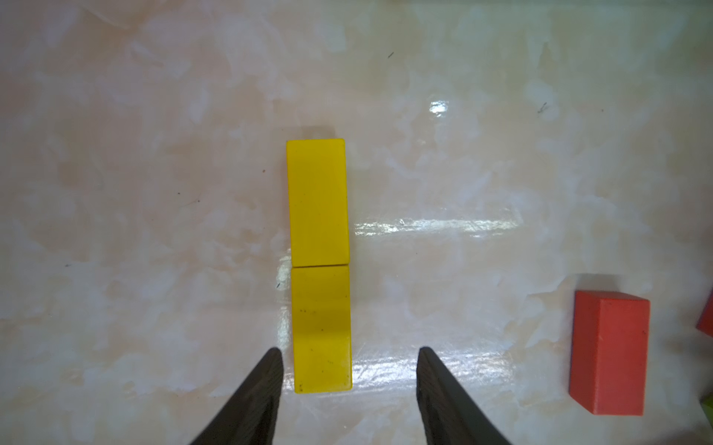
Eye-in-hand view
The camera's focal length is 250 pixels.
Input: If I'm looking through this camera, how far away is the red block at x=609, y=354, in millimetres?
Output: I'd say 133 millimetres.
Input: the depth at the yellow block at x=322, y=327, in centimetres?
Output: 12.7 centimetres from the camera.
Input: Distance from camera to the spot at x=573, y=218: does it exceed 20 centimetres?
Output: no
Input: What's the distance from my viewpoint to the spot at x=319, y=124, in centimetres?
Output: The spot at x=319, y=124 sits about 14.1 centimetres away.
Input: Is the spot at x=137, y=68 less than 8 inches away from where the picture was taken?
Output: yes
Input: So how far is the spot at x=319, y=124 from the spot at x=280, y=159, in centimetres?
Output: My estimate is 2.9 centimetres.
